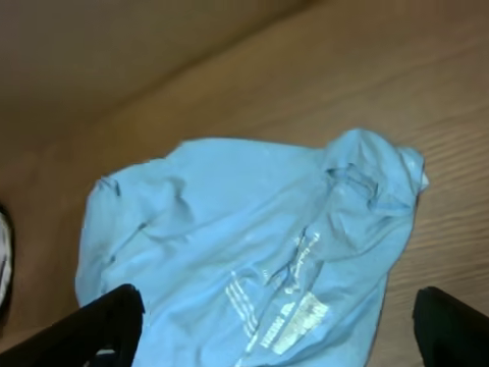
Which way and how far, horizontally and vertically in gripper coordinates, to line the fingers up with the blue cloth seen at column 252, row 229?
Shift 41 mm to the left and 205 mm down.
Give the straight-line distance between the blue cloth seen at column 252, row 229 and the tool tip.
Looks like 415 mm.
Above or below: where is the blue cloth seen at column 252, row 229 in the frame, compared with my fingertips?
In the frame, the blue cloth seen at column 252, row 229 is above the fingertips.
